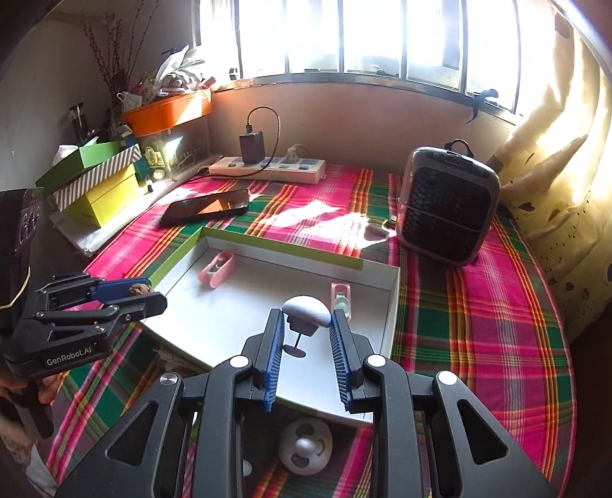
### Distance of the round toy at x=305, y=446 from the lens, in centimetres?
11.5

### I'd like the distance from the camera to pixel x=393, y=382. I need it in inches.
2.6

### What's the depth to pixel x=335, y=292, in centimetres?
21.6

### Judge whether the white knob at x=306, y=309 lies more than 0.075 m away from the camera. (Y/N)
Y

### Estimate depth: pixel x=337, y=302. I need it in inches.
8.0

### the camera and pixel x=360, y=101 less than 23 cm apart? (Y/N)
N

